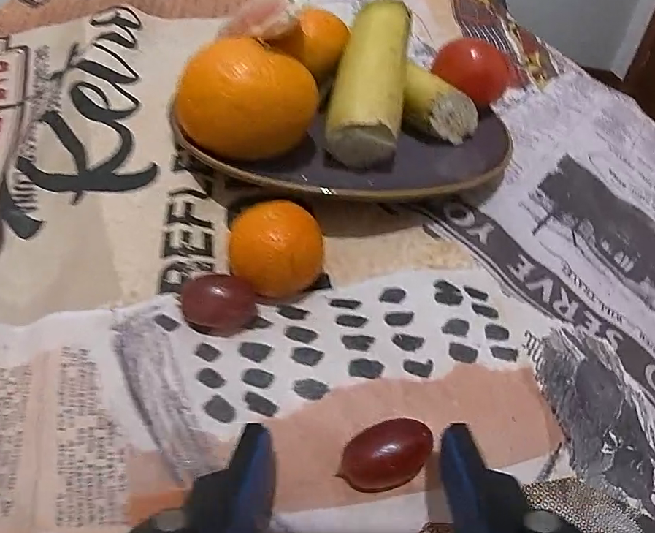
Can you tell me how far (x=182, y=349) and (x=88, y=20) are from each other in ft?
1.200

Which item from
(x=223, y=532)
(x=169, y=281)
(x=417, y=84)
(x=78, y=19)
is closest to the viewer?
(x=223, y=532)

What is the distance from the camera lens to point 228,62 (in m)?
0.180

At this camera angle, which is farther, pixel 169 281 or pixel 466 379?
pixel 169 281

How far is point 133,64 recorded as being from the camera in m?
0.305

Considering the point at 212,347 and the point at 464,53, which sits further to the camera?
the point at 464,53

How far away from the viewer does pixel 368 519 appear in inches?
4.54

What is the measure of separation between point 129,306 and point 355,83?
14.4 cm

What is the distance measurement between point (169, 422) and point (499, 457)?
11.0 cm

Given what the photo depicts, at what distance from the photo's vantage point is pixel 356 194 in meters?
0.179

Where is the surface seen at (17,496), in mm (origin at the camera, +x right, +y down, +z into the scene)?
(-105, 71, 108)

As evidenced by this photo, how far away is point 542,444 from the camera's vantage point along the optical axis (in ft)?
0.437

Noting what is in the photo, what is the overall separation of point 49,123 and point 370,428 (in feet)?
0.846

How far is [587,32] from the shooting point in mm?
1592

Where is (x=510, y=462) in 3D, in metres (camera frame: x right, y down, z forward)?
(0.060, 0.064, 0.129)

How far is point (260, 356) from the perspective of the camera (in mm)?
155

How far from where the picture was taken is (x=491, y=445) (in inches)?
5.24
